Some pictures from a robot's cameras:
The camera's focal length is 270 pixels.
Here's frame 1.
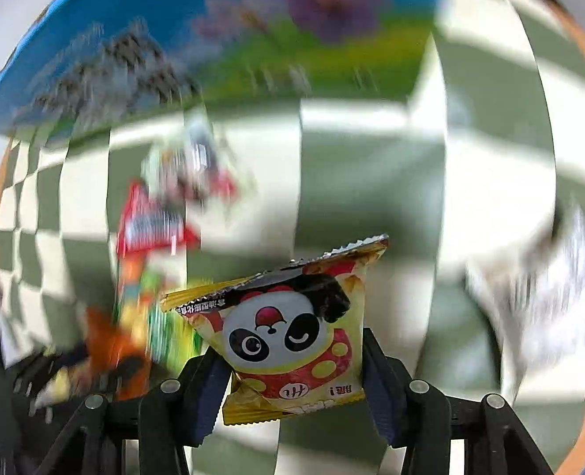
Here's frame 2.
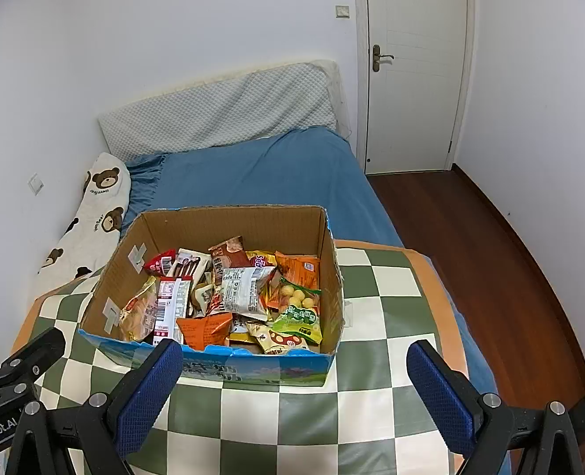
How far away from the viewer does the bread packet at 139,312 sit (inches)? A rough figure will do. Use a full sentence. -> The bread packet at 139,312 appears at a camera distance of 14 inches.
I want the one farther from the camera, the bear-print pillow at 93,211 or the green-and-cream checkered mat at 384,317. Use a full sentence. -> Comparing how far the bear-print pillow at 93,211 and the green-and-cream checkered mat at 384,317 are from the camera, the farther is the bear-print pillow.
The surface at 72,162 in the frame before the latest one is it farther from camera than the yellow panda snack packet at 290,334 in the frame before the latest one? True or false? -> true
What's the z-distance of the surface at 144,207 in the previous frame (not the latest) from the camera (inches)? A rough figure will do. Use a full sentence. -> The camera sees the surface at 144,207 in the previous frame (not the latest) at a depth of 6 inches.
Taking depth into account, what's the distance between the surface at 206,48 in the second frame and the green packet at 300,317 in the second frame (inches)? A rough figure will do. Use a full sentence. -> The segment joining the surface at 206,48 in the second frame and the green packet at 300,317 in the second frame has a length of 62 inches.
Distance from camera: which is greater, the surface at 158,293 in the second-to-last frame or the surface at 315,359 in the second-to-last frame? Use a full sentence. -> Between the surface at 158,293 in the second-to-last frame and the surface at 315,359 in the second-to-last frame, the more distant from the lens is the surface at 158,293 in the second-to-last frame.
